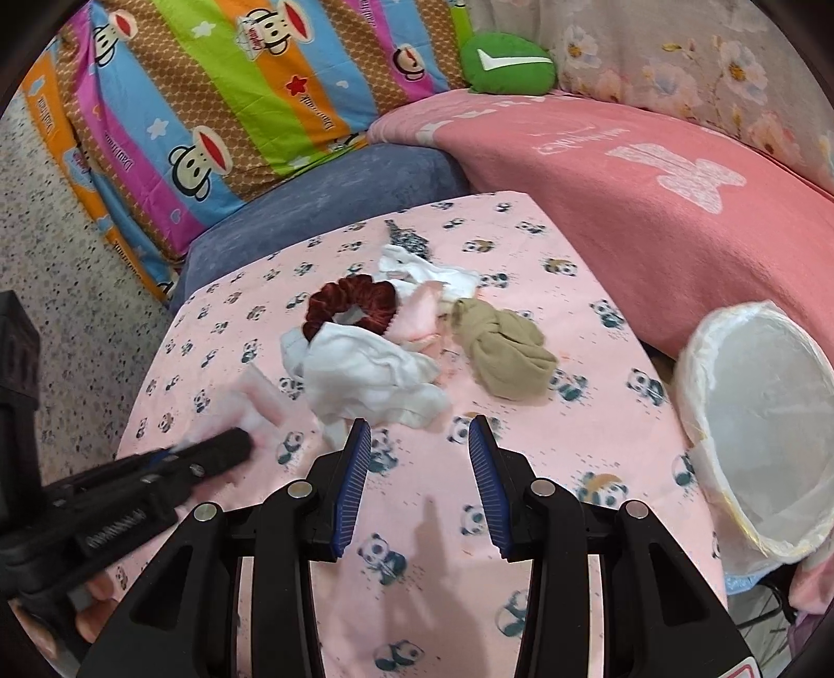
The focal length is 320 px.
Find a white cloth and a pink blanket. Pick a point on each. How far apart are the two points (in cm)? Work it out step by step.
White cloth: pixel (352, 373), depth: about 20.9 cm
Pink blanket: pixel (682, 236), depth: about 28.0 cm
Gap in the image plane: about 39.9 cm
Depth gap = 28.0 - 20.9 = 7.1 cm
Distance = sqrt(gap in the image plane^2 + depth gap^2) = sqrt(39.9^2 + 7.1^2) = 40.5 cm
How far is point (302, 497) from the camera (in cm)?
7.5
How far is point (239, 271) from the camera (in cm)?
51.2
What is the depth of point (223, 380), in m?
0.327
